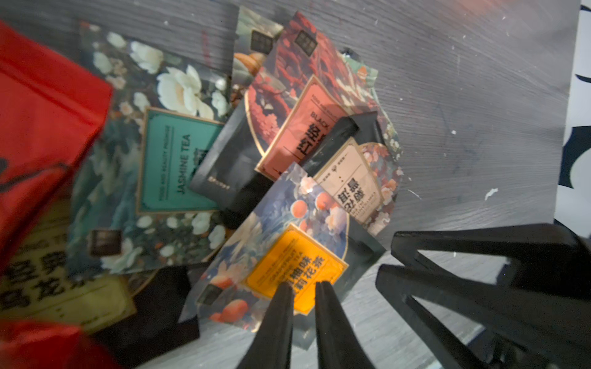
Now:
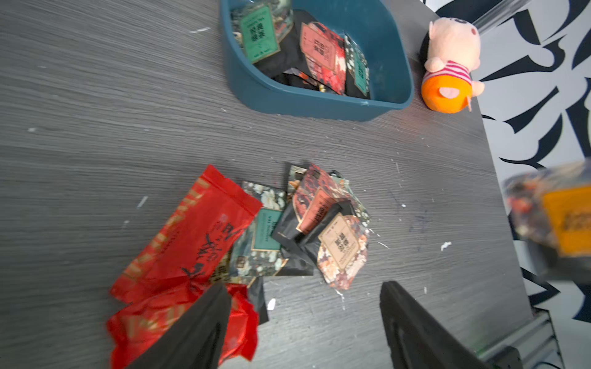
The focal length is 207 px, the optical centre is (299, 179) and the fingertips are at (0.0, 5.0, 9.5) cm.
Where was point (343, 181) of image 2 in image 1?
[365, 71]
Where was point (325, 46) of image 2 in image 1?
out of view
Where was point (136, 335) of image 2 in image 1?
out of view
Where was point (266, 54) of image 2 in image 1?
out of view
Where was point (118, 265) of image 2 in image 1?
out of view
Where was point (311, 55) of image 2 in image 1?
out of view
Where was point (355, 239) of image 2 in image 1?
[375, 188]
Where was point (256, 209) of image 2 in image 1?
[98, 105]
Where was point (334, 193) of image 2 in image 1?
[345, 95]
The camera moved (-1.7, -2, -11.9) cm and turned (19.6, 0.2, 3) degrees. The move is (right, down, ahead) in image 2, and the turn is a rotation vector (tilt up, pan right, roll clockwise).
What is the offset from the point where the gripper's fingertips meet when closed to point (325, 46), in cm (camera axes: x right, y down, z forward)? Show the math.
Same point in image 1: out of view, so can't triangulate
Depth by eye ≈ 24.4 cm
Right of the camera ≈ 3.1 cm
Down from the camera ≈ -14.6 cm
From the fingertips = (right, down, depth) − fingertips = (3.1, -14.6, 24.4) − (0.0, 5.0, 9.5) = (3.1, -19.6, 14.9) cm
Between the fingers? no
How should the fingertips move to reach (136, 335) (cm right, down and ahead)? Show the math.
Same point in image 1: out of view, so can't triangulate
Depth by eye ≈ 12.0 cm
Right of the camera ≈ -9.5 cm
Down from the camera ≈ 8.6 cm
From the fingertips = (right, down, depth) − fingertips = (-9.5, 8.6, 12.0) − (0.0, 5.0, 9.5) = (-9.5, 3.6, 2.5) cm
Between the fingers? no
